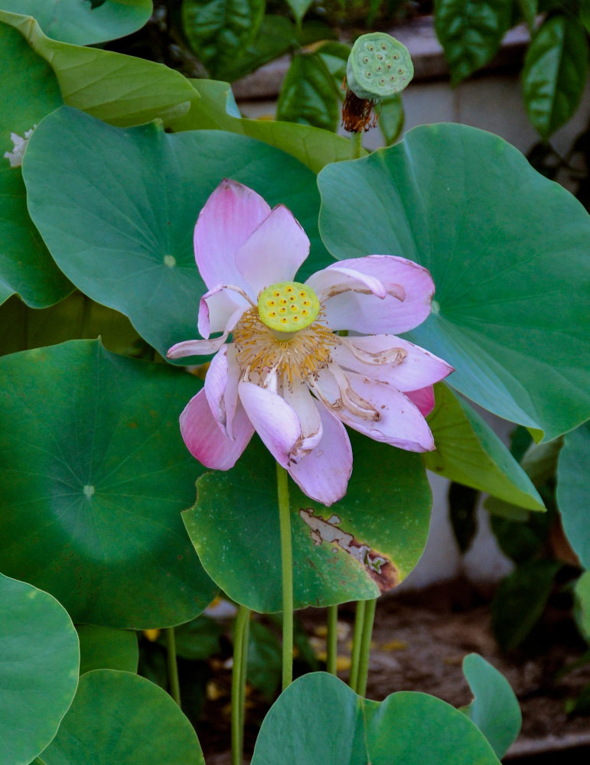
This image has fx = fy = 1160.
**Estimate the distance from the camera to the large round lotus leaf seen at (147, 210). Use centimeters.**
97.1 centimeters

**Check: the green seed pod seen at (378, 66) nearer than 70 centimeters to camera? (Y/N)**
N

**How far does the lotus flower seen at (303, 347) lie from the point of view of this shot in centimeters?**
84.6 centimeters

